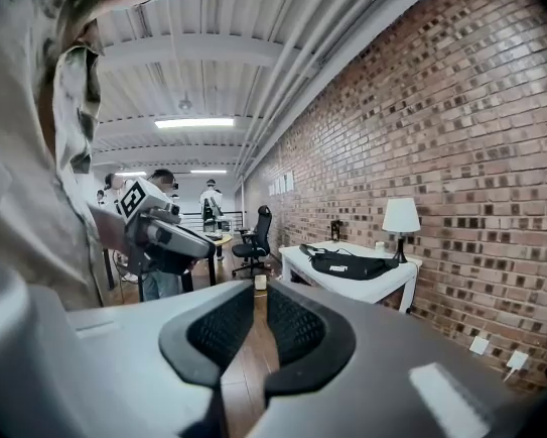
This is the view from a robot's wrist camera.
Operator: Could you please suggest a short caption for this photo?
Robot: Gripper's view of a brick-walled workspace
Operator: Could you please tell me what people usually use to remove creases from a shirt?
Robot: A clothes iron
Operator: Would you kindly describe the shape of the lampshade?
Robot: It is a tapered shape, narrower at the top and wider at the bottom.
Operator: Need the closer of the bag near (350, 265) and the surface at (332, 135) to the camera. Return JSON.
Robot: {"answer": "bag near (350, 265)"}
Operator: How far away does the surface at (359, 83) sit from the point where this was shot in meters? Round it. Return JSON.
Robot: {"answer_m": 0.9}
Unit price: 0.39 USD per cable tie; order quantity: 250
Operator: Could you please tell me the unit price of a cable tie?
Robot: 0.39 USD
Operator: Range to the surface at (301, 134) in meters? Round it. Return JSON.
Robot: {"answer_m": 1.9}
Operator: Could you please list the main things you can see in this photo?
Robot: There are gripper jaws, a white table with a lamp and a black bag on it, an office chair, a brick wall, ceiling lights and some people.
